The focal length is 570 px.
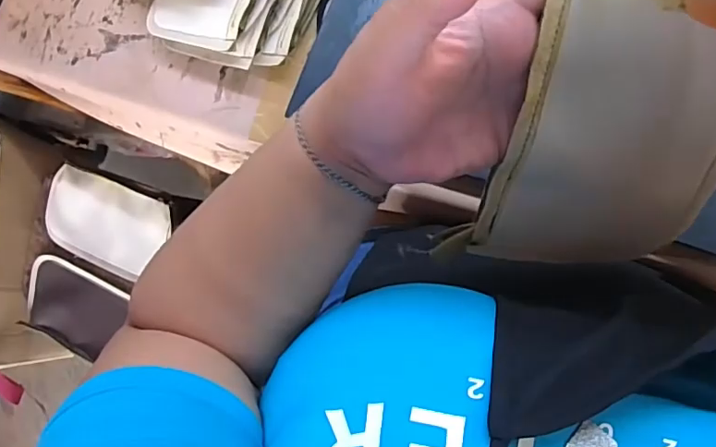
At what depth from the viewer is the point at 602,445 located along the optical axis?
0.22 meters

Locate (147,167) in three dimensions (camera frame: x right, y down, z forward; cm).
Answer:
(-53.7, -12.7, 136.5)

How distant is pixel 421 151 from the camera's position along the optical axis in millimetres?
254

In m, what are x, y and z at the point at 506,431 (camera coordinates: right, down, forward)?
(0.058, 0.087, 0.219)

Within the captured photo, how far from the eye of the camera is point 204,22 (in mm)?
455

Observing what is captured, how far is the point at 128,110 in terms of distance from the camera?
0.53 metres

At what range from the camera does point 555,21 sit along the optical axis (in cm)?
20.9

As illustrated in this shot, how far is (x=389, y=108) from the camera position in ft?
0.72

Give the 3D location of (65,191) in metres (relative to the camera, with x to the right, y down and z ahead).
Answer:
(-0.418, -0.033, 0.730)

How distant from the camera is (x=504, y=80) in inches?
9.06

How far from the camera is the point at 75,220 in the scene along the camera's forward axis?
72.6cm

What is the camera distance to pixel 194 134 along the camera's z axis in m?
0.50
